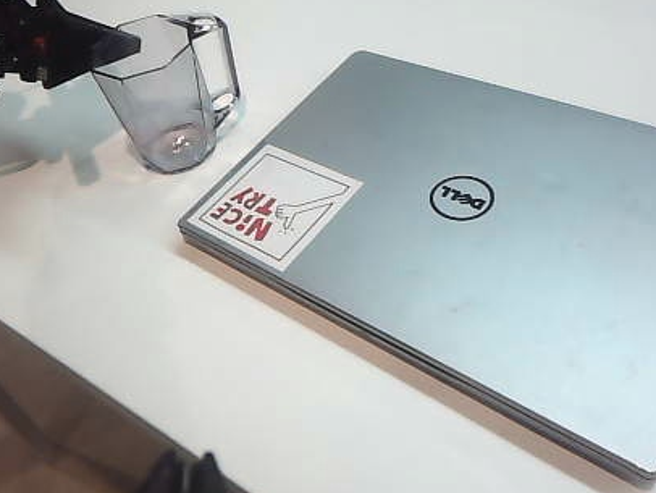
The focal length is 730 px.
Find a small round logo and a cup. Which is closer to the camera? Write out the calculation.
Small round logo: at (461, 198), depth: about 48.0 cm
Cup: at (159, 92), depth: about 53.5 cm
Comparison: 48.0 < 53.5
Closer to the camera: small round logo
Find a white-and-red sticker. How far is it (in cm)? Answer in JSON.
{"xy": [280, 199], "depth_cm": 51.4}
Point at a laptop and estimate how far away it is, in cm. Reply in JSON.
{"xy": [558, 256], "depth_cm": 43.2}
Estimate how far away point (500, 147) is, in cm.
50.3
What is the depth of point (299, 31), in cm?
69.9
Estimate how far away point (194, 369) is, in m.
0.454
